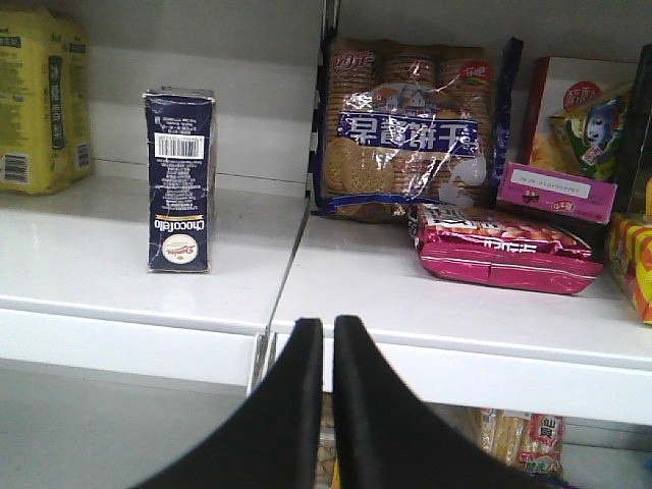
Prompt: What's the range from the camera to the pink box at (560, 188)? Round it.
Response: 41cm

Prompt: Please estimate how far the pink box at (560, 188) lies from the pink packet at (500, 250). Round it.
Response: 10cm

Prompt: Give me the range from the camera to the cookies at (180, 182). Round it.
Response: 33cm

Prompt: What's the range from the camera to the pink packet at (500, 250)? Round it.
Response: 36cm

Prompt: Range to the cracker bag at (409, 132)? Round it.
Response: 50cm

